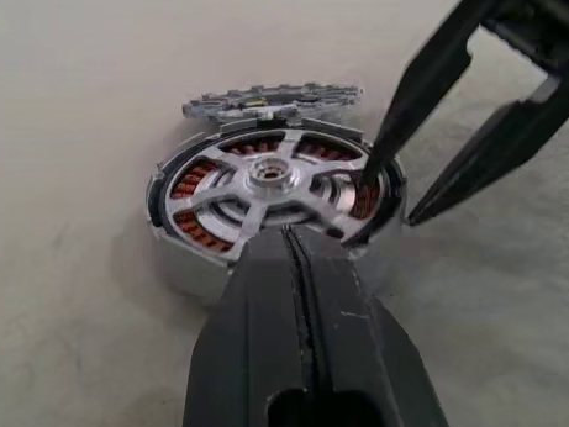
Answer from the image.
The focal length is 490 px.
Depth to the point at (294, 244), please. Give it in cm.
8.5
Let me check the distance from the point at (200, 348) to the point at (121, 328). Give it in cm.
10.7
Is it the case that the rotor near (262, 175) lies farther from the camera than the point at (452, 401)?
Yep.
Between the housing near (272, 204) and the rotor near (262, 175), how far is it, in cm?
1.5
